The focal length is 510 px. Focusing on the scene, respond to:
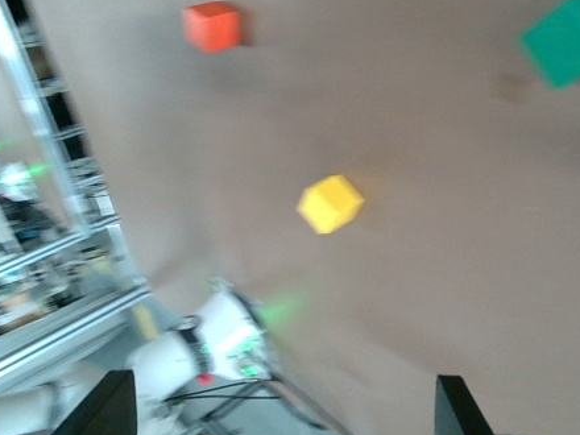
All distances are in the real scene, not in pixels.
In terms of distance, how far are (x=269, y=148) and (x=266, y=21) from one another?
197 millimetres

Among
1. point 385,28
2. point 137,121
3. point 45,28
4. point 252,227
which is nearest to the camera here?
point 385,28

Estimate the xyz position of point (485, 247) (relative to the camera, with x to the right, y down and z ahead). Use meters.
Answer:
(0.210, 0.032, 0.536)

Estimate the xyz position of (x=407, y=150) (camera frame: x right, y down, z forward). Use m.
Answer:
(0.133, -0.075, 0.564)

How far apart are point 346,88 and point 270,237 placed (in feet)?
1.244

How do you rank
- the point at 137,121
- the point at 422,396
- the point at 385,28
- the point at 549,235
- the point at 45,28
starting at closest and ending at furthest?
1. the point at 549,235
2. the point at 385,28
3. the point at 422,396
4. the point at 137,121
5. the point at 45,28

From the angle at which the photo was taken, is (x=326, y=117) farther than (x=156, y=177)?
No

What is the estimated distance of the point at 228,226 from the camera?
1026 millimetres

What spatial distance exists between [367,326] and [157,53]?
2.007ft

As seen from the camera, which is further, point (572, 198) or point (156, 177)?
point (156, 177)

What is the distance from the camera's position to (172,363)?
1.034m

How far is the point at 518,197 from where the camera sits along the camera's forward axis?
0.477 m

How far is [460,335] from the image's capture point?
63.0 centimetres

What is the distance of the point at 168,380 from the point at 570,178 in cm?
84.8

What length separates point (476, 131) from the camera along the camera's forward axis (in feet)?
1.579

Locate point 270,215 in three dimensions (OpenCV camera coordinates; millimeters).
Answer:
(-32, -4, 877)

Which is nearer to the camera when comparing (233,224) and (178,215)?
(233,224)

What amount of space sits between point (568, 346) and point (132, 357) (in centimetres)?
80.8

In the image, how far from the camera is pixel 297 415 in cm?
119.0

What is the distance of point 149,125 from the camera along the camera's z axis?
44.19 inches

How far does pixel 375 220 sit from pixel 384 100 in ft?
0.559

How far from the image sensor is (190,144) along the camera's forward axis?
3.297 ft

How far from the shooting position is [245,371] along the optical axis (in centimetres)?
113.5
